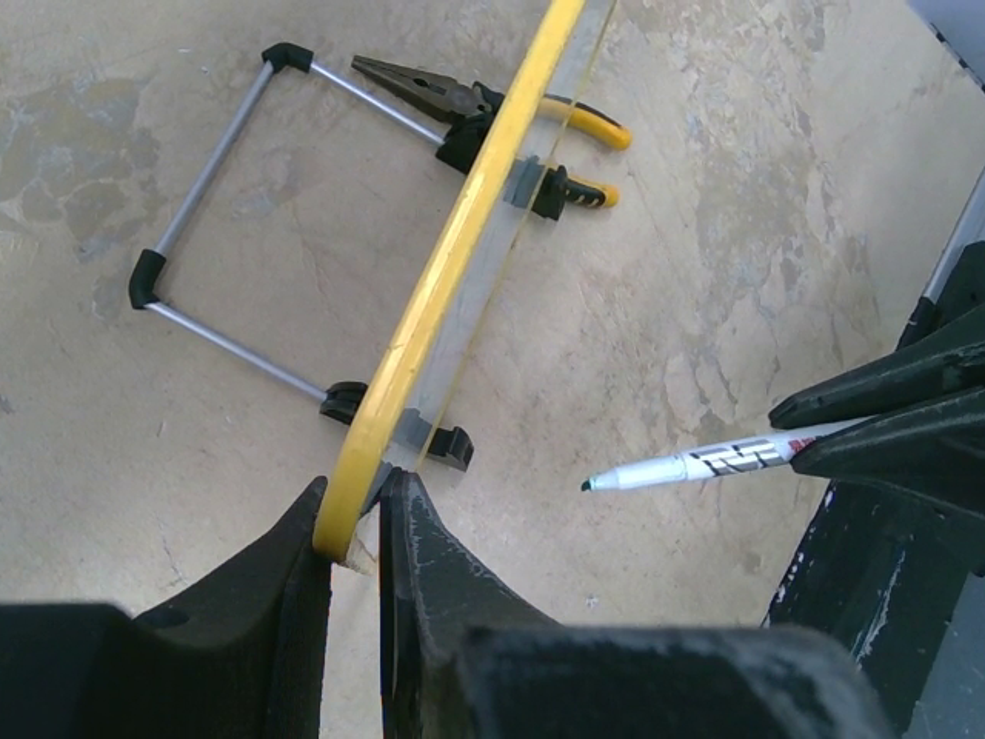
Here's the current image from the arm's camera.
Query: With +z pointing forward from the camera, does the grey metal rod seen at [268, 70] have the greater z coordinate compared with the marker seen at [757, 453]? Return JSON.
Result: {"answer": "yes"}
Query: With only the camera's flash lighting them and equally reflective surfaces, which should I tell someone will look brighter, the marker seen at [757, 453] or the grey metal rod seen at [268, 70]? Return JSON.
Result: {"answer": "the marker"}
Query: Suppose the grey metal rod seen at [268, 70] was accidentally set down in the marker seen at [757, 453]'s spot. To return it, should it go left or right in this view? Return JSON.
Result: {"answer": "left"}
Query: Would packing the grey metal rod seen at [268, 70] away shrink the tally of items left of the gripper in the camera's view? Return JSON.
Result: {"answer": "yes"}
